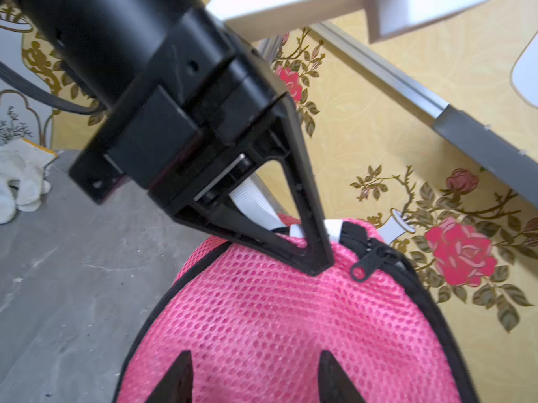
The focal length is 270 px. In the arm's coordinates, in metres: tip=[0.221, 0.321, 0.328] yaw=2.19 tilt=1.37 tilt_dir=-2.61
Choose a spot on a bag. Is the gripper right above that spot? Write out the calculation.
Bag: pixel (271, 356)
Spot straight below the gripper: (225, 393)
Offset right in the image ≈ 0.016 m
Offset up in the image ≈ 0.012 m
Image right, in the arm's axes = (cos(yaw), sin(yaw)) = (cos(2.19), sin(2.19)) = (-0.580, 0.814)
Image up, in the arm's axes = (-sin(yaw), cos(yaw)) = (-0.814, -0.580)
Move = offset right × image right + offset up × image up = 0.016 × (-0.580, 0.814) + 0.012 × (-0.814, -0.580) = (-0.019, 0.006) m
Target = tip + move = (0.221, 0.321) + (-0.019, 0.006) = (0.202, 0.327) m
Length of the move = √((-0.019)² + 0.006²) = 0.01992 m
Lined up (within 0.02 m)? 0.01992 < 0.02, so yes
